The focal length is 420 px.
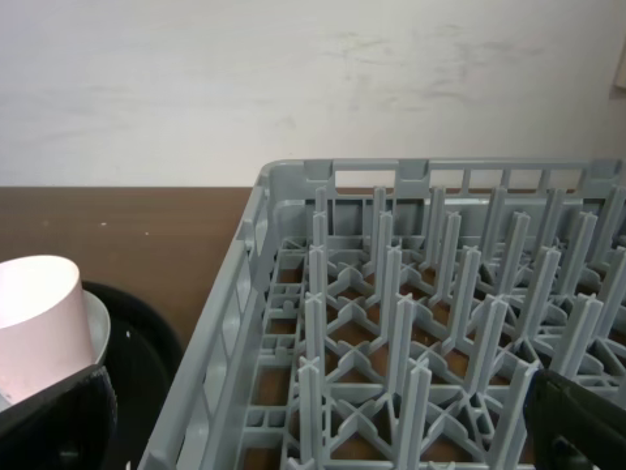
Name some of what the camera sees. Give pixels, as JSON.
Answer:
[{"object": "pink cup", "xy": [11, 320]}]

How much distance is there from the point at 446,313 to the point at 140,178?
1.623 feet

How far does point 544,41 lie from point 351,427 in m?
0.504

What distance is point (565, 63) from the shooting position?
519 mm

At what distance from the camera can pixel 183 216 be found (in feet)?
1.830

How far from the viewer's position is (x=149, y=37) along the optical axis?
1.777ft

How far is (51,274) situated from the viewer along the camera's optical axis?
29.6 centimetres

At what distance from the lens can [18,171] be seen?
2.137 ft

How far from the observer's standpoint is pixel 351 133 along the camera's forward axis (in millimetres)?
585

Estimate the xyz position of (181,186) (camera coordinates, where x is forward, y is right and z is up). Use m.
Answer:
(0.644, -0.199, 0.074)

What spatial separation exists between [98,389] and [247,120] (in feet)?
1.757

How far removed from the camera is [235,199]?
59.8 centimetres

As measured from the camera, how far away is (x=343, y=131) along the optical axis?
584 mm

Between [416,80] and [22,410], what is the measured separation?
21.90 inches

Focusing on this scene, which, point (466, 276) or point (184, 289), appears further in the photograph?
point (184, 289)

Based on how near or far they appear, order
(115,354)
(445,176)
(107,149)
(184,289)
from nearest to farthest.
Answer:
(115,354) < (184,289) < (445,176) < (107,149)

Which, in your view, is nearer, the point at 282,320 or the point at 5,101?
the point at 282,320

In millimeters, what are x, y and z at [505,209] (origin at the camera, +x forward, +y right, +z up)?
(445, 203, 27)
